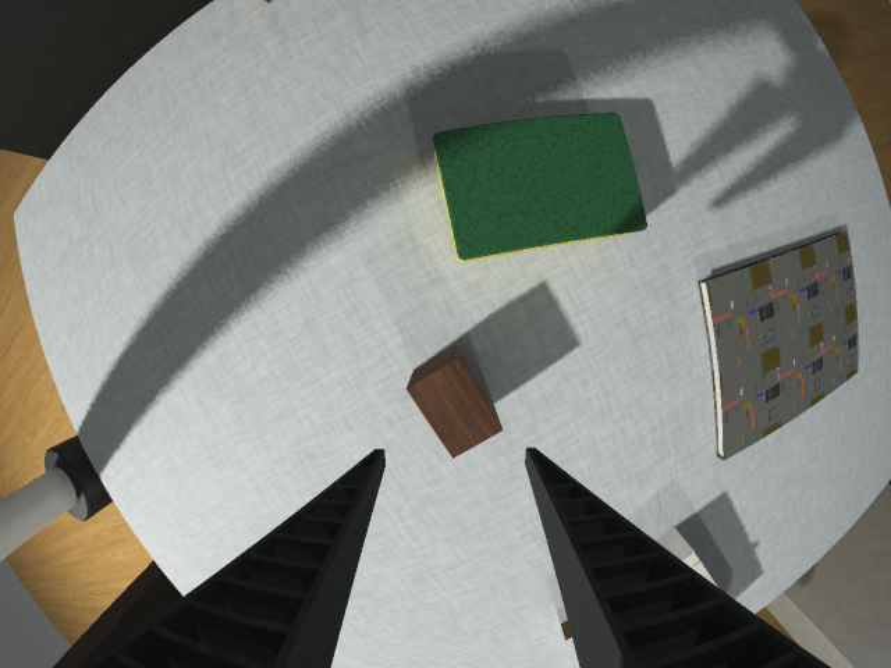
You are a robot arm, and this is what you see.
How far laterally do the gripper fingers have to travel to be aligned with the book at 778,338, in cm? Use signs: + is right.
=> 26.3
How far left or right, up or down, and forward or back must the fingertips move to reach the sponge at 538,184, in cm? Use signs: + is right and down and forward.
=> (4.5, -10.7, 9.1)
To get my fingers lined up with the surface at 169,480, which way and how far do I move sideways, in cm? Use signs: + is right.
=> -25.0
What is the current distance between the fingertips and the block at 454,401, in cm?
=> 7.9
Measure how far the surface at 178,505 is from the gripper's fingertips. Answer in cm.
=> 30.5
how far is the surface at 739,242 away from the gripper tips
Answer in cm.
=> 27.2
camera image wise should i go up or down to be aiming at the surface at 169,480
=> down
